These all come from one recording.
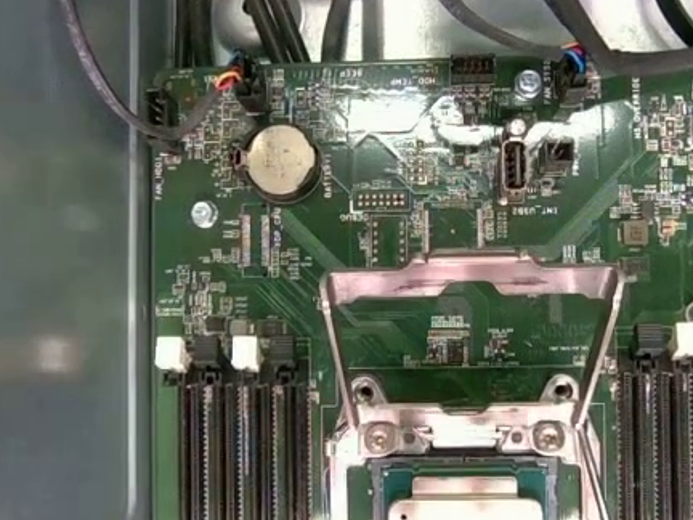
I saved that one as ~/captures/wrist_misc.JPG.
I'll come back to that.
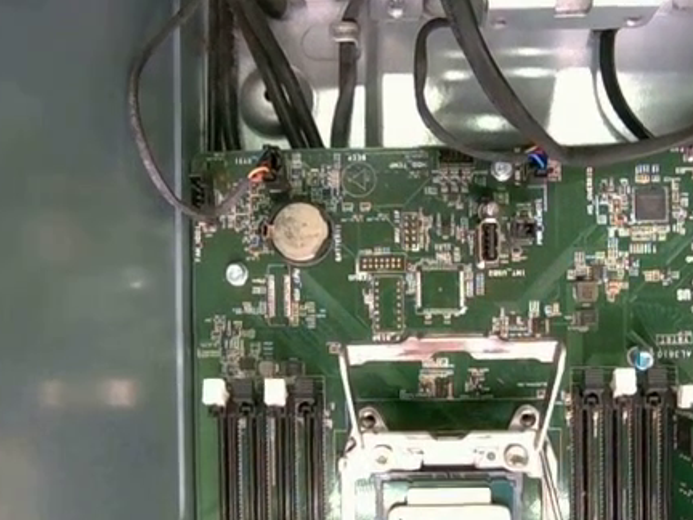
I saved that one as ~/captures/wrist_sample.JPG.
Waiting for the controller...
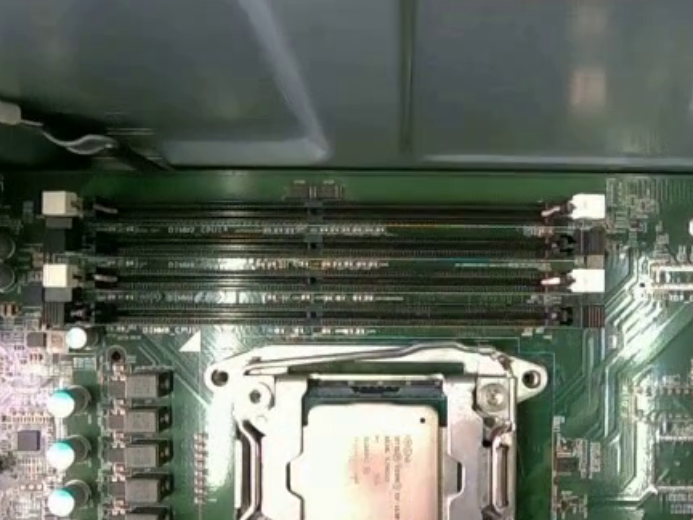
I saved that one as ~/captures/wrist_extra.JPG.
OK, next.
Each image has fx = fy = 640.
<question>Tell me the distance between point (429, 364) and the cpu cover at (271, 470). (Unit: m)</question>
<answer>Around 0.056 m</answer>
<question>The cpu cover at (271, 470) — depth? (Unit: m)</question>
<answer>Around 0.184 m</answer>
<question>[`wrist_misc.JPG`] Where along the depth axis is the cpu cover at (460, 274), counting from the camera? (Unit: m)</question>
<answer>Around 0.177 m</answer>
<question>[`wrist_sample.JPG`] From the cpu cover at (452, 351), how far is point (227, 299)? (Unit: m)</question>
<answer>Around 0.083 m</answer>
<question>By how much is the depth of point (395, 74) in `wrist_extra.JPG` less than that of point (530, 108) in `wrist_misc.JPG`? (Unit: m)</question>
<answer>0.056 m</answer>
